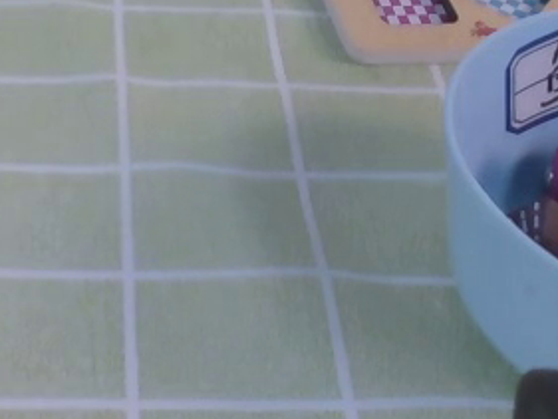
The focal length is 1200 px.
Guess how far the blue bowl @ [497, 273] is from the lens.
(1) 28.7 cm
(2) 50.3 cm
-> 1
Guess how far the spot at [557, 316] is from the lens.
(1) 50.9 cm
(2) 95.3 cm
(3) 178.2 cm
(4) 27.2 cm
-> 4
Guess how far the spot at [213, 408] is from the lens.
(1) 29.3 cm
(2) 17.2 cm
-> 1
Guess how far the spot at [110, 362] is from the lens.
(1) 62.6 cm
(2) 30.1 cm
(3) 130.6 cm
(4) 272.1 cm
-> 2
Guess how far the spot at [380, 306] is from the lens.
(1) 32.5 cm
(2) 14.9 cm
(3) 22.0 cm
-> 1
Guess how far the spot at [541, 143] is from the lens.
(1) 187.4 cm
(2) 107.2 cm
(3) 61.3 cm
(4) 35.1 cm
-> 4
Which is at less depth: the spot at [318, 100] or the spot at [199, 352]?
(1) the spot at [199, 352]
(2) the spot at [318, 100]
-> 1
What's the spatial distance between the spot at [380, 306] and the blue bowl @ [497, 273]?
(1) 9.2 cm
(2) 4.6 cm
-> 2
